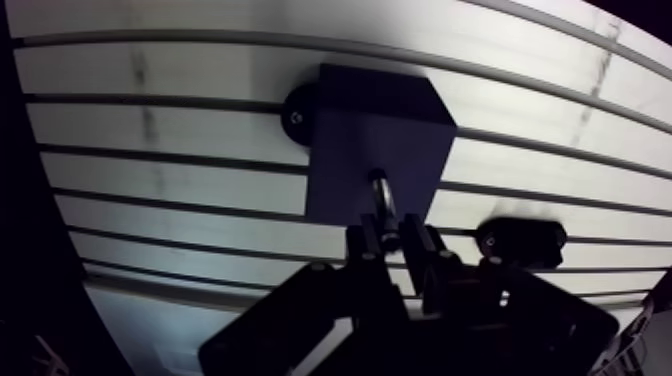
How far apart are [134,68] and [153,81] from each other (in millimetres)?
18

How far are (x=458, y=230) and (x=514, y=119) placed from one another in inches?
4.74

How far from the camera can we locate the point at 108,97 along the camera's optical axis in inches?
10.17

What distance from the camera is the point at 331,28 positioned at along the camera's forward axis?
8.89 inches

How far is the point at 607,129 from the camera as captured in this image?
0.857 ft

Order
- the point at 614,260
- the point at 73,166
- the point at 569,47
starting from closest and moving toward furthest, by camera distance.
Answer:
the point at 569,47, the point at 73,166, the point at 614,260

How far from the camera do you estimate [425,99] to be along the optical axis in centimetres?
21.4

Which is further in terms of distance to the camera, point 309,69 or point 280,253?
point 280,253

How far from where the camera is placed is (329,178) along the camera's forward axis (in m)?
0.21

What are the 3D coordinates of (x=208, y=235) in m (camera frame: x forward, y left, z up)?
(0.339, 0.103, -0.040)

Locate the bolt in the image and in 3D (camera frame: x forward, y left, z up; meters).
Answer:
(380, 190), at (0.197, -0.030, 0.001)

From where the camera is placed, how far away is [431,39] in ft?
0.75

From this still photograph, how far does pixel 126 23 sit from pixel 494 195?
0.32 metres

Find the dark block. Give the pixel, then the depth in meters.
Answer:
(375, 140), 0.197 meters

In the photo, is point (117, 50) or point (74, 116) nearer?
point (117, 50)

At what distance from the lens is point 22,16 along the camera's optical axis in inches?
8.04

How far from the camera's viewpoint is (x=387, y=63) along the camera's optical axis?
0.24 metres

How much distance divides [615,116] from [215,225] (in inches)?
14.45

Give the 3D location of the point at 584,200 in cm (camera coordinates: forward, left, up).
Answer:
(31.6, -26.1, -0.9)
